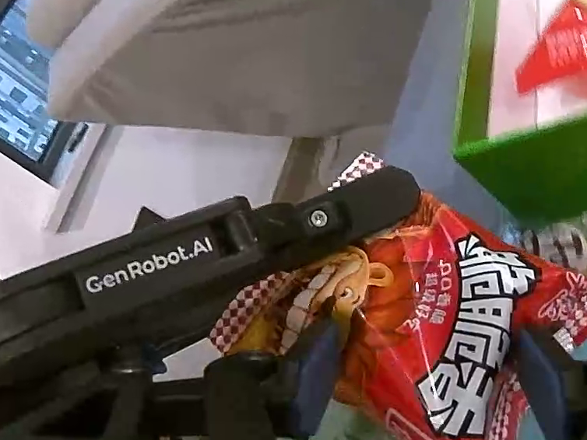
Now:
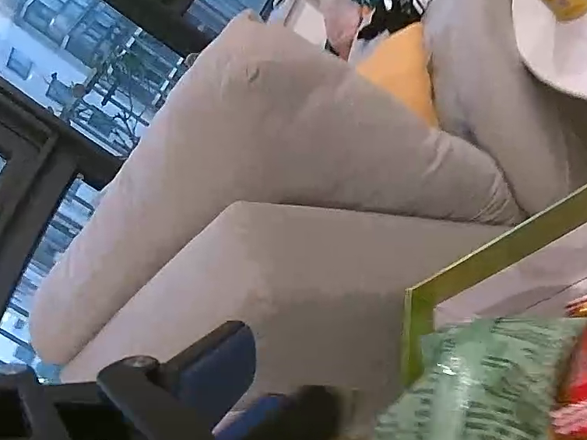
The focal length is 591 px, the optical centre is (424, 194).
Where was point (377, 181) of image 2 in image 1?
out of view
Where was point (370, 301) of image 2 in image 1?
out of view
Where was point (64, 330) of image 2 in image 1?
out of view
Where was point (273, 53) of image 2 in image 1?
out of view
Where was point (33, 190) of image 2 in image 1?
out of view
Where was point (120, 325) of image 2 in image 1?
out of view
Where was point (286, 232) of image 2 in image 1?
out of view
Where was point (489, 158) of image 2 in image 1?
out of view
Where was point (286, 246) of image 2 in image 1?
out of view
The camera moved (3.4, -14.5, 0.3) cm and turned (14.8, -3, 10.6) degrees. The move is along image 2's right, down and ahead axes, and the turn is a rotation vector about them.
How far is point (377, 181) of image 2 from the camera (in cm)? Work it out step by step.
In image 1: out of view, so can't triangulate
Depth ≈ 45.5 cm
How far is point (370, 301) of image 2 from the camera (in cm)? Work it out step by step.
In image 1: out of view, so can't triangulate
Depth ≈ 40.8 cm
